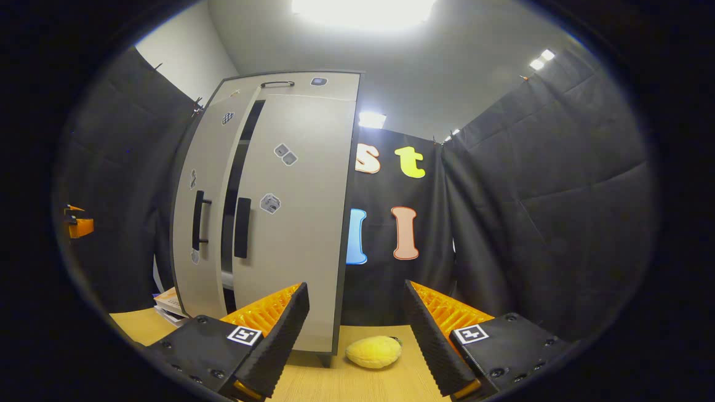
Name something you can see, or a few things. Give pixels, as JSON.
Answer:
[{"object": "yellow soft toy", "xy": [374, 351]}, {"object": "dark slit", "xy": [234, 177]}]

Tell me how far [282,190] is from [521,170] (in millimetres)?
871

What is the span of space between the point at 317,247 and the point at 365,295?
2.060ft

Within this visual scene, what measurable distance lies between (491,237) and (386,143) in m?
0.916

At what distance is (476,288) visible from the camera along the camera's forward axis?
0.747 m

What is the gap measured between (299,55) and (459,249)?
2.628 metres

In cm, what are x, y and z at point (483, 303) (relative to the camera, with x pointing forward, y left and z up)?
(65.7, -59.0, -53.9)

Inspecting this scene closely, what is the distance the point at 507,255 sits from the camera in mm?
623

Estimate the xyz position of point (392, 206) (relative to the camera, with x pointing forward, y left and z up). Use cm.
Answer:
(102.2, -18.7, -3.3)

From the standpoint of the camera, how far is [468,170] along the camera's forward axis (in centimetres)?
99.2

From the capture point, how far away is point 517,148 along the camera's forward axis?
61.2cm

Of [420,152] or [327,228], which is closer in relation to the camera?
[327,228]

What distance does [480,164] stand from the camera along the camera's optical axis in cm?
87.6

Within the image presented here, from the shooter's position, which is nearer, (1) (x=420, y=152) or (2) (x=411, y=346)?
(2) (x=411, y=346)

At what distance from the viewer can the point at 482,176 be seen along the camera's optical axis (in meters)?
0.861

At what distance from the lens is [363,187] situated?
3.390ft

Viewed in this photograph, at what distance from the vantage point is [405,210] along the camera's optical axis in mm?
1022

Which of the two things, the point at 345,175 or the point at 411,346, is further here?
the point at 411,346
